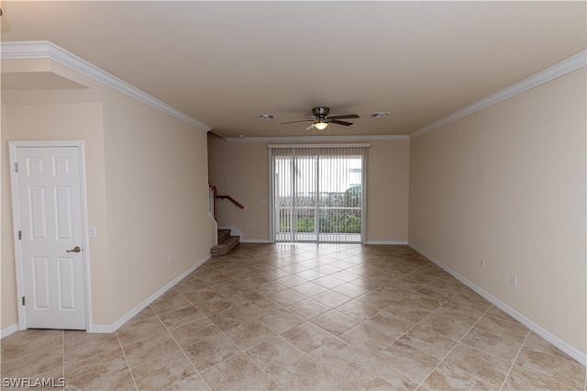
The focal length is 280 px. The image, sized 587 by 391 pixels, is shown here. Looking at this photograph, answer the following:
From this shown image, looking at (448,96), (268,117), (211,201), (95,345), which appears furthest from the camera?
(211,201)

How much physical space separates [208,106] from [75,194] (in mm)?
2017

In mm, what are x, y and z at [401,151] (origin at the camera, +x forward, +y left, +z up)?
(6965, -2694, 1089)

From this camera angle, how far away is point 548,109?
2.88 meters

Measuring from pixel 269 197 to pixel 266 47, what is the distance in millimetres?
5136

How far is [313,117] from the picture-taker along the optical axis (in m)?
4.85

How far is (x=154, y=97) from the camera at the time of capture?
3.68 metres

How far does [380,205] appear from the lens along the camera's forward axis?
23.3ft

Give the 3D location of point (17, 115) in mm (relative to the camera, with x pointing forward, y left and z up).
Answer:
(2963, 2931, 853)

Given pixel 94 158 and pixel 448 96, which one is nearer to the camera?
pixel 94 158

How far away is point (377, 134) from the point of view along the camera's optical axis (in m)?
6.68

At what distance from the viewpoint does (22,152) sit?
2990 millimetres

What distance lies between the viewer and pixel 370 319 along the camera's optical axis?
3330 millimetres

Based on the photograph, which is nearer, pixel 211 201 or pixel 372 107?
pixel 372 107

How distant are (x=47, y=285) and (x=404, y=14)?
14.0ft

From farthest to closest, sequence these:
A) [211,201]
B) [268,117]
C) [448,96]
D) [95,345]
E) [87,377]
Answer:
[211,201]
[268,117]
[448,96]
[95,345]
[87,377]

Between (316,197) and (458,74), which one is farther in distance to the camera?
(316,197)

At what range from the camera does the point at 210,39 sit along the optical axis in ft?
7.02

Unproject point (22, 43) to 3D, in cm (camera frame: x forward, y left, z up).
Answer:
(221, 215, 121)

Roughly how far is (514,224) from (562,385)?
1.69m

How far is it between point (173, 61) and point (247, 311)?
9.63ft

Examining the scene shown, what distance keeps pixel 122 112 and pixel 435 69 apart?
3423mm

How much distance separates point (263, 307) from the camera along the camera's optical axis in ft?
12.0
